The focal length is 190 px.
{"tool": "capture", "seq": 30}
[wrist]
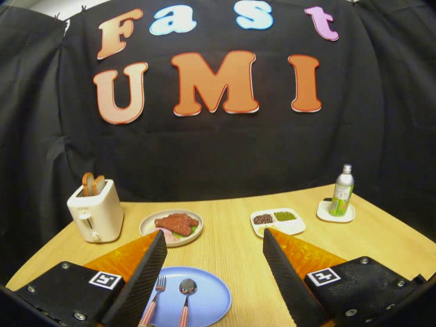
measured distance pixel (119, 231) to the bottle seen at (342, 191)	67.9 centimetres
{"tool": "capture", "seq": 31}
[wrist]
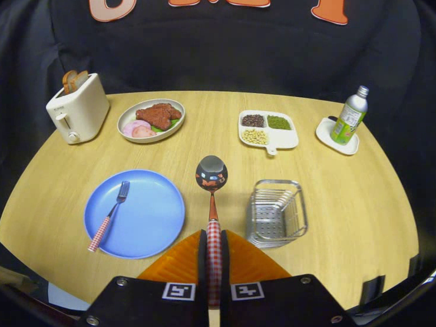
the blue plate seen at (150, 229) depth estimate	30.9 centimetres
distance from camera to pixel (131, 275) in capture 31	24.7 centimetres
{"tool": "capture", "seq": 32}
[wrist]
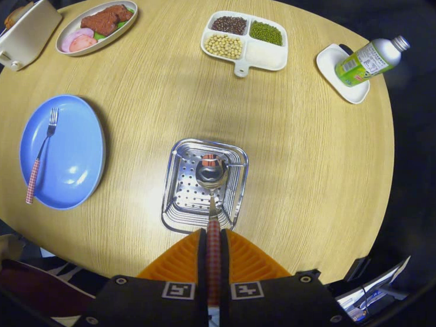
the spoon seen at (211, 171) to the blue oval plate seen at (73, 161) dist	22.6 centimetres
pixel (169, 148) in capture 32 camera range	26.9 centimetres
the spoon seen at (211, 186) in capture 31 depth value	20.8 centimetres
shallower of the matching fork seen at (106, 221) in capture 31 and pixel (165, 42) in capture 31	the matching fork seen at (106, 221) in capture 31
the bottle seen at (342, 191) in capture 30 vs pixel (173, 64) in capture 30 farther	pixel (173, 64) in capture 30
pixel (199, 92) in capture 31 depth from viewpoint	67.1 centimetres
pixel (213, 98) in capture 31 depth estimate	63.4 centimetres
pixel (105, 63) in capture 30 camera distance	68.1 centimetres
